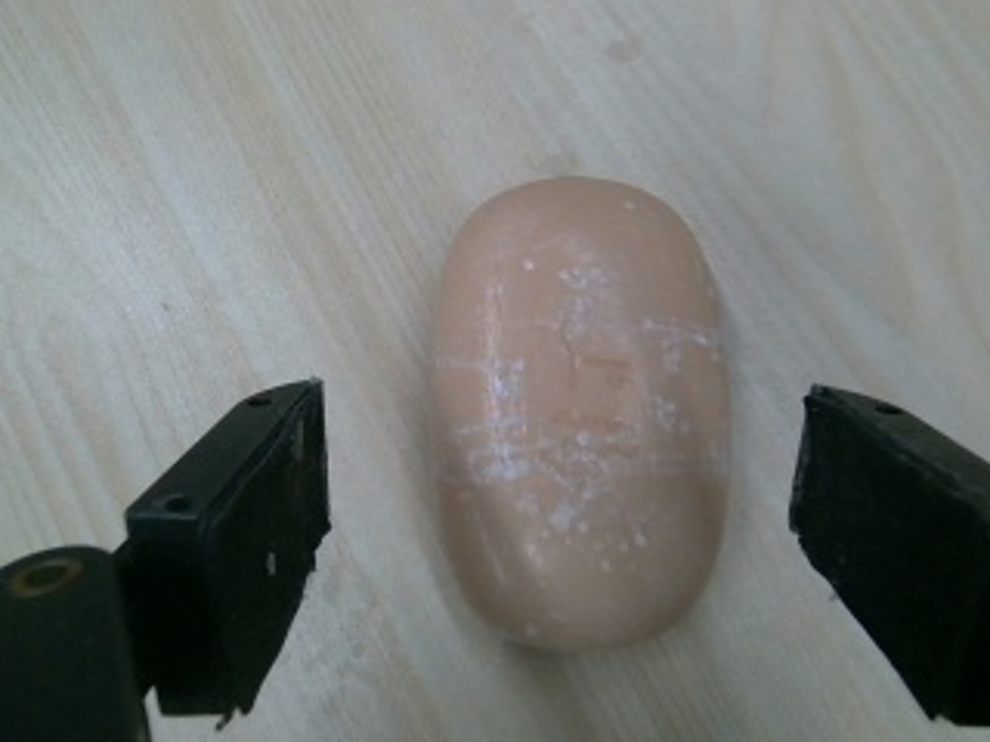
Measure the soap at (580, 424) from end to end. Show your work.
Real span ≈ 9.0 cm
Edge pixels: (580, 180), (580, 647)
Span in the image = 647 - 180 = 467 px
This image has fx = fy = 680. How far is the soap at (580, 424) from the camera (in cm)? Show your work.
Depth = focal length · real span / span in the image = 680 · 9.0 / 467 = 13.1 cm
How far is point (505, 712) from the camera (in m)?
0.142
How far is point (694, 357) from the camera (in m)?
0.126
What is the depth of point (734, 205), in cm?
15.3
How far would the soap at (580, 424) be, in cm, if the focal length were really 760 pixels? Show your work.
Depth = focal length · real span / span in the image = 760 · 9.0 / 467 = 14.6 cm
